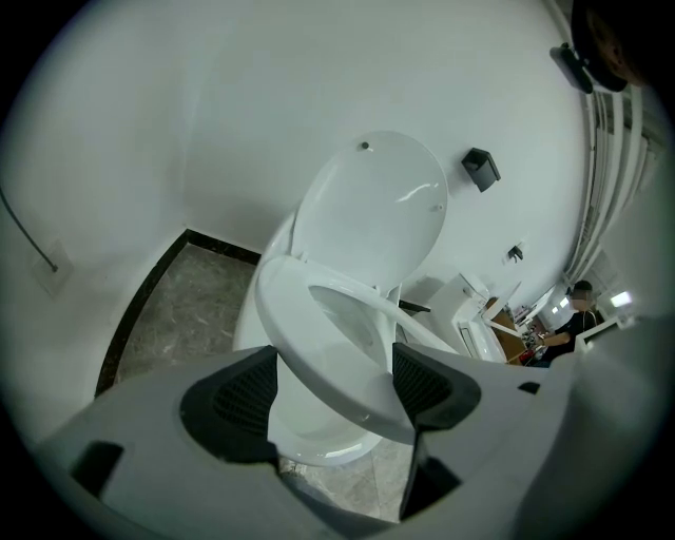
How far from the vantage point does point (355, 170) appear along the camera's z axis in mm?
315

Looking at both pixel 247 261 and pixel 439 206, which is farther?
pixel 247 261

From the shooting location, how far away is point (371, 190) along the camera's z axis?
34.4 cm

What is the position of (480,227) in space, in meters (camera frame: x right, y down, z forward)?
(0.908, -0.258, 0.793)

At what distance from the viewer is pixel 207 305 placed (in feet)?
1.816

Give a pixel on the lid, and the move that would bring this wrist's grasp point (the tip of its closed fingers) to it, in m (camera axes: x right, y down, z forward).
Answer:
(369,210), offset (0.071, -0.193, 0.259)

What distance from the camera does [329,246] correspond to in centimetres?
40.2

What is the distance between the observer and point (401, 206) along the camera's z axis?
0.369 m

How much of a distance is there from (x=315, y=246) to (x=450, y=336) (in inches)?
37.18

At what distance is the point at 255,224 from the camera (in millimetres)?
672

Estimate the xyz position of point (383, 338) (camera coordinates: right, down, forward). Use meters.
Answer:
(0.118, 0.180, 0.380)

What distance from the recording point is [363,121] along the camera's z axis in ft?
1.423

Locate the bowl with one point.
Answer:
[311,438]

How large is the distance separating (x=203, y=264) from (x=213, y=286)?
0.145 meters

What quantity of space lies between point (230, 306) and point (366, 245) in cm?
62.0

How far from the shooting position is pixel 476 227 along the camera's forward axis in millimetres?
791

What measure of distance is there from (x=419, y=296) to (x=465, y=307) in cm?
45.6

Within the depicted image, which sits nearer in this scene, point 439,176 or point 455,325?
point 439,176

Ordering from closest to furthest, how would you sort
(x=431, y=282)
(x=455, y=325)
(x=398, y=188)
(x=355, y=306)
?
(x=398, y=188)
(x=355, y=306)
(x=455, y=325)
(x=431, y=282)
